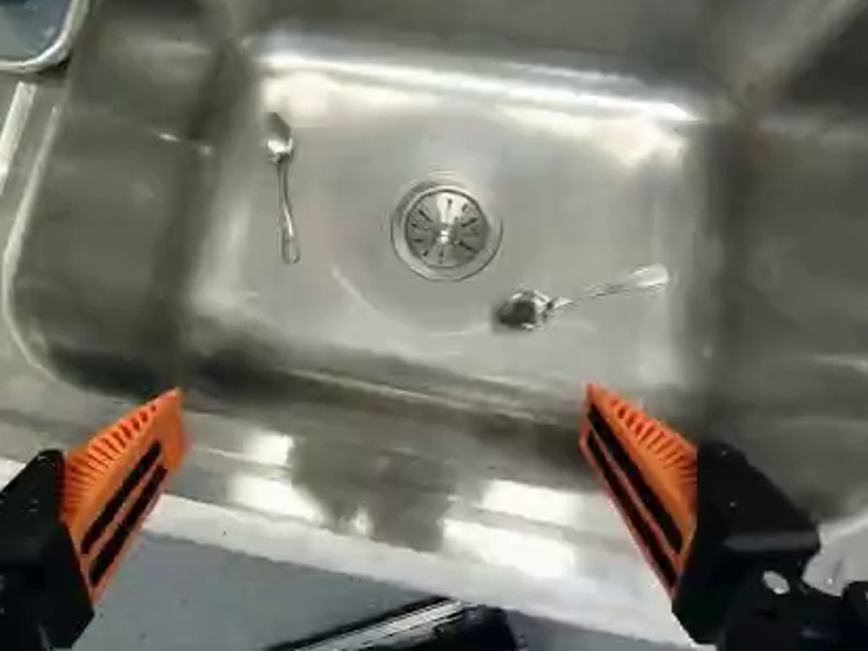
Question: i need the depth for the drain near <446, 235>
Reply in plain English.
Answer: That's 52.4 cm.

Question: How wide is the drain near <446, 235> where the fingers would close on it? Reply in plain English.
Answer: Close to 10.8 cm.

